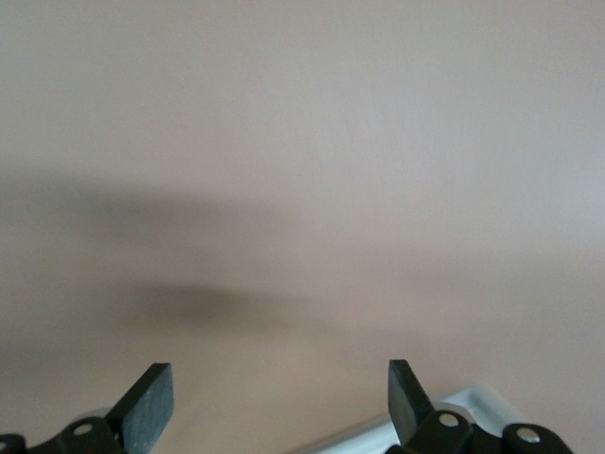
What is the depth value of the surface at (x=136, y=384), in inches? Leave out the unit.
5.1
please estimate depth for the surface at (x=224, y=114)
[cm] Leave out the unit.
24.6
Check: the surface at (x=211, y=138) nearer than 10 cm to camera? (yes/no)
no
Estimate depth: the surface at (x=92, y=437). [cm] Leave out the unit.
9.9
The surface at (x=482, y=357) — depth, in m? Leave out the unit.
0.318
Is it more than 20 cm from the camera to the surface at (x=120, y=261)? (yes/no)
yes
